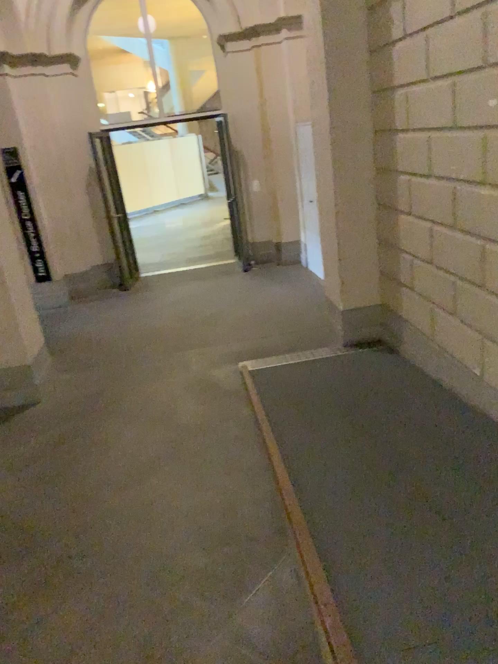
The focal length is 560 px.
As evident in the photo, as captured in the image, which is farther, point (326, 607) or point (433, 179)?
point (433, 179)

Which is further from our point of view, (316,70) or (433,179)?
(316,70)

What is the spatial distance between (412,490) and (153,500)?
144 centimetres

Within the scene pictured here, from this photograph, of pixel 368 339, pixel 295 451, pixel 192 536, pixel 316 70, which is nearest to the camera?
pixel 192 536

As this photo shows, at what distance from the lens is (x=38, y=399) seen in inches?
183

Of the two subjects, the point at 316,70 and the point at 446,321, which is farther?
the point at 316,70

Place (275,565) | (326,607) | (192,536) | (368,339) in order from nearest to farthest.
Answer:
(326,607)
(275,565)
(192,536)
(368,339)

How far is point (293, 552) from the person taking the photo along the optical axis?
263 cm

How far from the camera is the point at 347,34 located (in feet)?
13.5

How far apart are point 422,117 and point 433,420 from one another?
1.80 meters

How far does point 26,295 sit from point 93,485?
2048 millimetres

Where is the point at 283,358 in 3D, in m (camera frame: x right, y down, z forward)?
(0.30, 0.28, 4.77)

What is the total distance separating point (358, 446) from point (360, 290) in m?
2.02

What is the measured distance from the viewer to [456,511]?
2.41 meters

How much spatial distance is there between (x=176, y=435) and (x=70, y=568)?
123 cm

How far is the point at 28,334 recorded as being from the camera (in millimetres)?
4656

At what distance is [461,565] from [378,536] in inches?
13.5

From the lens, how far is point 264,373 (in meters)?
4.43

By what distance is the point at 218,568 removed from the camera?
2609mm

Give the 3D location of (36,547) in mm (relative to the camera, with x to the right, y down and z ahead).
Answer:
(-1109, 1167, 2922)

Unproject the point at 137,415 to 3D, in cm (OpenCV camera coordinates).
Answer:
(-83, 68, 419)

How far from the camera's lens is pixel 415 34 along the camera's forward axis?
3256 mm

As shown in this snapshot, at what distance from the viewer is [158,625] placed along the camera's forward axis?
7.70ft
